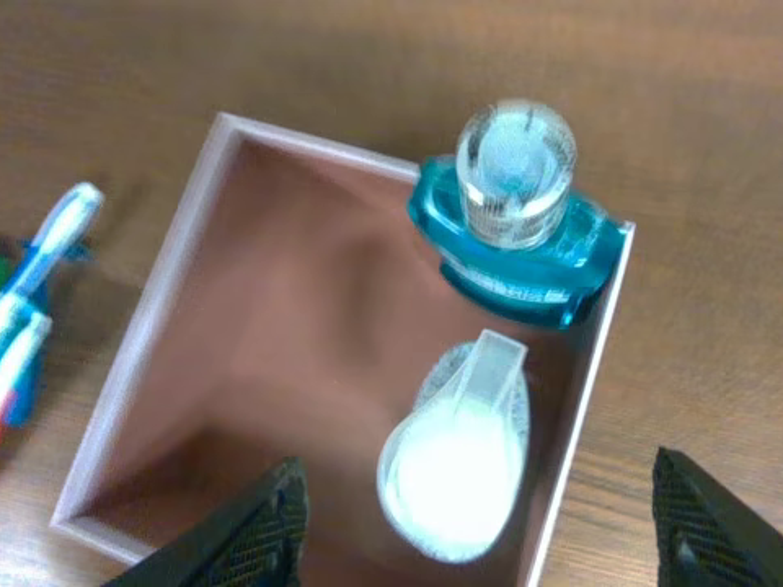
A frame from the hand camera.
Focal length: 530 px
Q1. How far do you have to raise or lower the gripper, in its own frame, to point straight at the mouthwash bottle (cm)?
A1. 1.9 cm up

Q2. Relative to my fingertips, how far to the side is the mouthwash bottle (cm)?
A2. 2.0 cm right

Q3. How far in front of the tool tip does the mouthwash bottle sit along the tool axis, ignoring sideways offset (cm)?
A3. 7.9 cm

